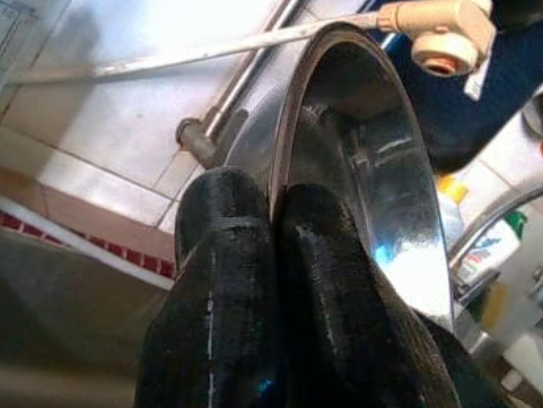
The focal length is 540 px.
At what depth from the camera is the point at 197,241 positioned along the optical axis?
0.076 meters

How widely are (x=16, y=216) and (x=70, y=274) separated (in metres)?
0.067

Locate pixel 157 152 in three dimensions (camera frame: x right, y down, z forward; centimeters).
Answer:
(-11.3, -5.1, 51.0)

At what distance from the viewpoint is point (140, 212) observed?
53.7 cm

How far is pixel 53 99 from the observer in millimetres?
436

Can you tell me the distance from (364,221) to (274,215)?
0.487ft

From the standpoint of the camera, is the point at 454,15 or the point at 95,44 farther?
the point at 95,44

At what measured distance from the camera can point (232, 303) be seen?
0.205ft

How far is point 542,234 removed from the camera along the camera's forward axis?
34.05 inches

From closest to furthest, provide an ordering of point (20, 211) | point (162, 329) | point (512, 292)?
point (162, 329)
point (20, 211)
point (512, 292)

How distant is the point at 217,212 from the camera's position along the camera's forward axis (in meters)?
0.082

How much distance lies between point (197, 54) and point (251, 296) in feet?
1.308

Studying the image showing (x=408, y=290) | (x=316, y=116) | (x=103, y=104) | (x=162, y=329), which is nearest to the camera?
(x=162, y=329)

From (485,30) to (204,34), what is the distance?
0.788ft

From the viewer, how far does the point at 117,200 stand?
517 millimetres

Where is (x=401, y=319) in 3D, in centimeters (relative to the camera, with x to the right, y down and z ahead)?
(1.6, 1.4, 6.7)

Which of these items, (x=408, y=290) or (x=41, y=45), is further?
(x=41, y=45)

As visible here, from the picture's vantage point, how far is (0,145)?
43.4 cm

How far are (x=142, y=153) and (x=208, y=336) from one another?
0.464 m

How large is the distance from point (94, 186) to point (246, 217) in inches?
17.71

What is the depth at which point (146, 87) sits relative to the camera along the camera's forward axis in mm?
470

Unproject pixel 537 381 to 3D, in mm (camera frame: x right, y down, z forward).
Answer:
(399, 265, 845)

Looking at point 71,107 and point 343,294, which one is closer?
point 343,294
